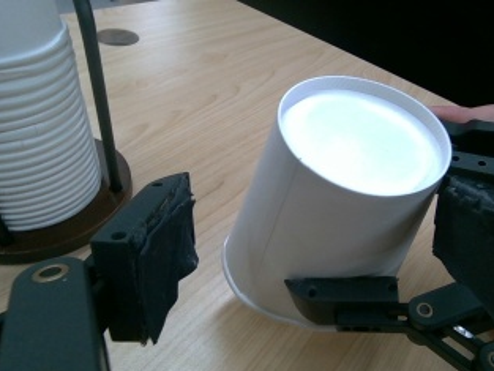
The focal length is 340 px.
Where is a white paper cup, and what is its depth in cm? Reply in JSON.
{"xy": [354, 163], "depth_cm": 10.8}
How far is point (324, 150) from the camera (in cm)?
11.0
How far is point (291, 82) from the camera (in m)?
0.403
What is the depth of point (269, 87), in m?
0.387
